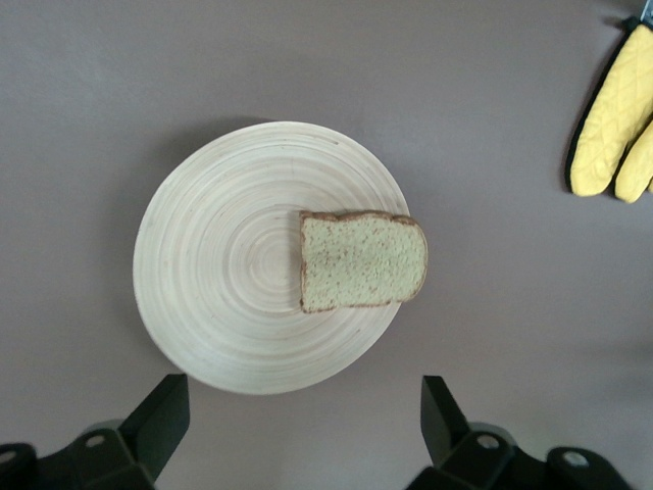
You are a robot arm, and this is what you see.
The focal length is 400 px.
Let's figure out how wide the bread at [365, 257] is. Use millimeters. 141 millimeters
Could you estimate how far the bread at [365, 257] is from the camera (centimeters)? The depth is 44.4 centimeters.
